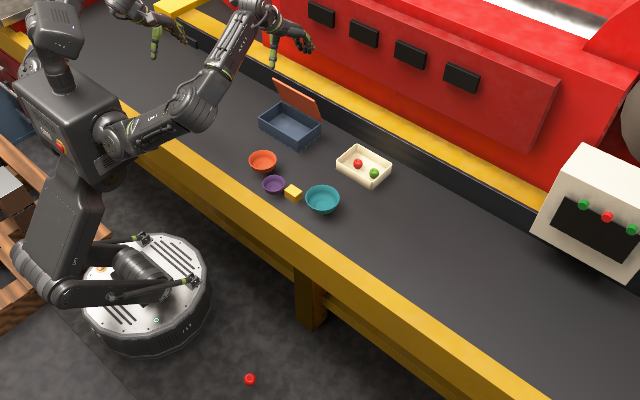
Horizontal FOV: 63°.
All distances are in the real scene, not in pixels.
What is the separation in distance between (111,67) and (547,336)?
1.938 m

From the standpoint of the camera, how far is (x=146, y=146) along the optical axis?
1338 mm

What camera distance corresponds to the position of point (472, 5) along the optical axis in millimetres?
1555

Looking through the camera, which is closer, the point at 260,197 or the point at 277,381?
the point at 260,197

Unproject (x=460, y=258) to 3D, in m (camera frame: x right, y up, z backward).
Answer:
(0.426, -0.177, -1.585)

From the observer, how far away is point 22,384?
214.7cm

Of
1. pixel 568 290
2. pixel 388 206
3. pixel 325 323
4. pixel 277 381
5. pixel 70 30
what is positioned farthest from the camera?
pixel 325 323

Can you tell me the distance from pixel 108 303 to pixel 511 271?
1.351 meters

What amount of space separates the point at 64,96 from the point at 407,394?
1651 mm

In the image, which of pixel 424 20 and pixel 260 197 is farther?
pixel 260 197

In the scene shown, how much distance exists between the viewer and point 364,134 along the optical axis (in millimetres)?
1895

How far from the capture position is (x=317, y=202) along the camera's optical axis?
1.718 meters

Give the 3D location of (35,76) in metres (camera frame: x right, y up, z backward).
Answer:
(-0.809, 0.351, -1.486)

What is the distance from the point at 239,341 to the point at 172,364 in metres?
0.289

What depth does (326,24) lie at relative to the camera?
5.788 ft

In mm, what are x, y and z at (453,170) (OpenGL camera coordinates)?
(434, 96, -1701)

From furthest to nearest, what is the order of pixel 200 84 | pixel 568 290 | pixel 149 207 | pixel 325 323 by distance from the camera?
pixel 149 207
pixel 325 323
pixel 568 290
pixel 200 84

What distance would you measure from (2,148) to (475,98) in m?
2.517

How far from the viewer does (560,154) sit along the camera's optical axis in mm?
1517

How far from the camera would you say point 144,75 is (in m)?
2.180

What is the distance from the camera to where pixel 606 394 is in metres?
1.316

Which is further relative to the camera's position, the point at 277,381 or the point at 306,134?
the point at 277,381

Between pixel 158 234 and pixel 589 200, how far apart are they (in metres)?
1.731
